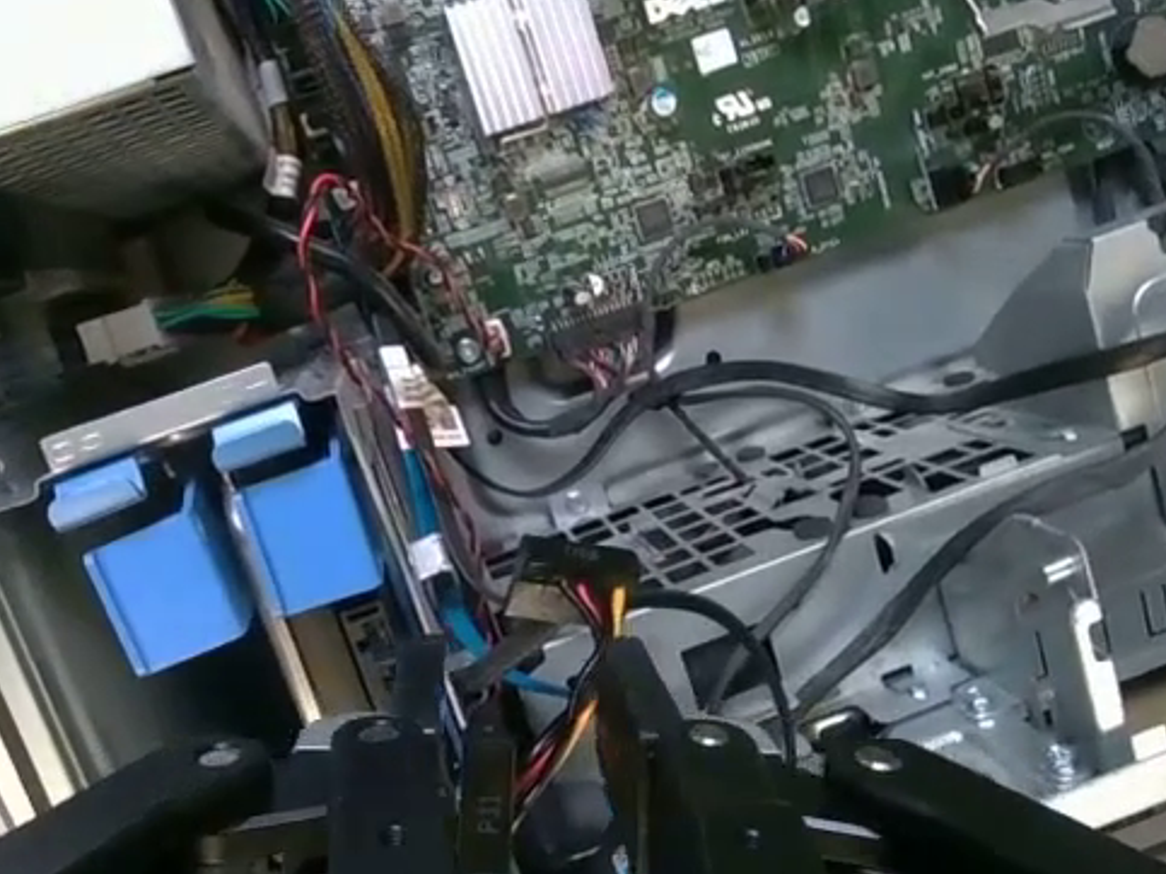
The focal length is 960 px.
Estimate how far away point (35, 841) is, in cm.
9.0
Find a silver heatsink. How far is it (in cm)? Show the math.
Location: (527, 39)
Edge pixels: (465, 71), (594, 31)
Size in the image = √((594 - 465)² + (71 - 31)²) = 135 px
Actual size ≈ 4.3 cm
Depth = focal length · actual size / size in the image = 960 · 4.3 / 135 = 30.6 cm
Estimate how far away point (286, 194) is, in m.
0.300
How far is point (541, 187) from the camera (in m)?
0.311
